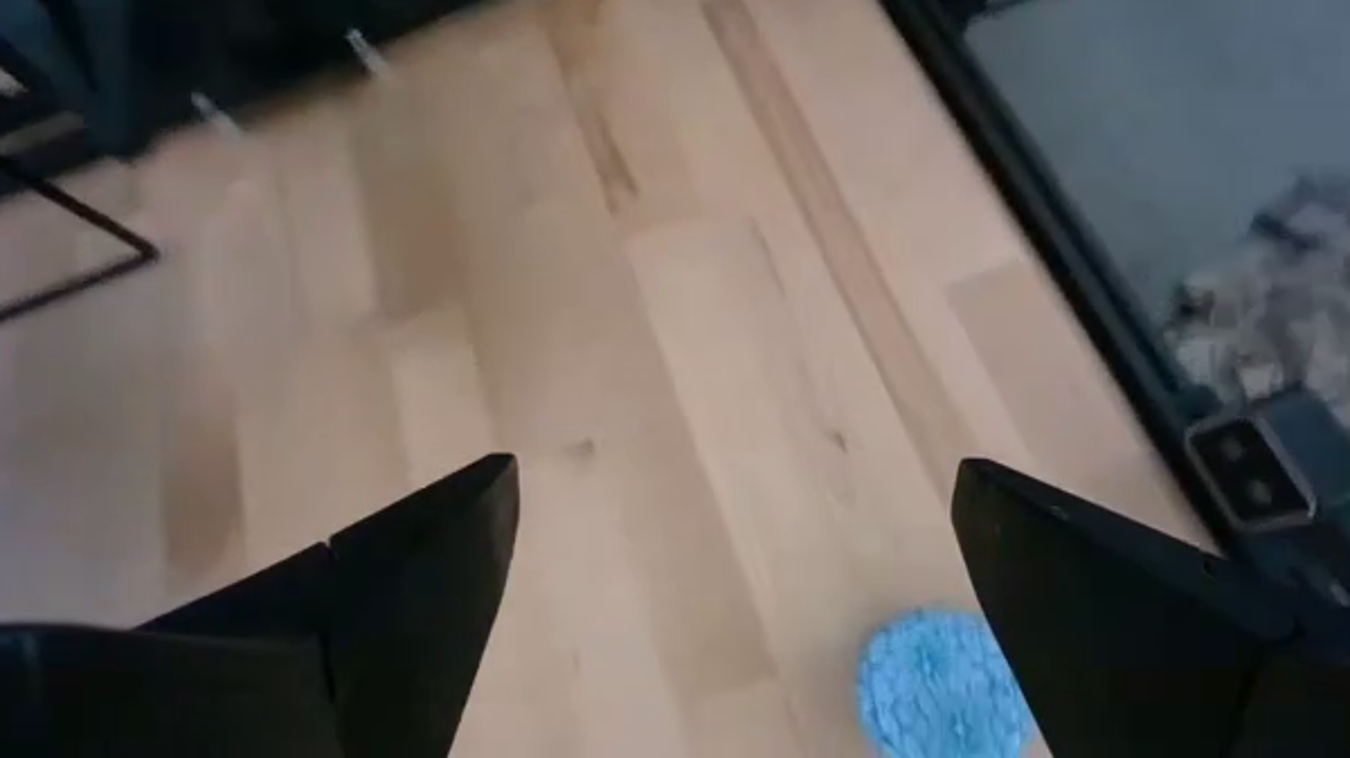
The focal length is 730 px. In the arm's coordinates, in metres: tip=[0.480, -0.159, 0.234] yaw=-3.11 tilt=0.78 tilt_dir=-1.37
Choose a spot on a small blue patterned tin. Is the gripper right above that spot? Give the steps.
Small blue patterned tin: pixel (943, 684)
Spot straight below the gripper: (780, 617)
Gap right in the picture ≈ 0.058 m
Gap up in the picture ≈ -0.027 m
Picture right, in the arm's axes = (cos(yaw), sin(yaw)) = (cos(-3.11), sin(-3.11)) = (-1.000, -0.032)
Picture up, in the arm's axes = (-sin(yaw), cos(yaw)) = (0.032, -1.000)
Move = gap right * picture right + gap up * picture up = 0.058 * (-1.000, -0.032) + (-0.027) * (0.032, -1.000) = (-0.059, 0.025) m
Goal = tip + move = (0.480, -0.159) + (-0.059, 0.025) = (0.421, -0.134) m
Distance to move = sqrt((-0.059)^2 + 0.025^2) = 0.064 m
Lined up (within 0.02 m)? 0.064 >= 0.02, so no
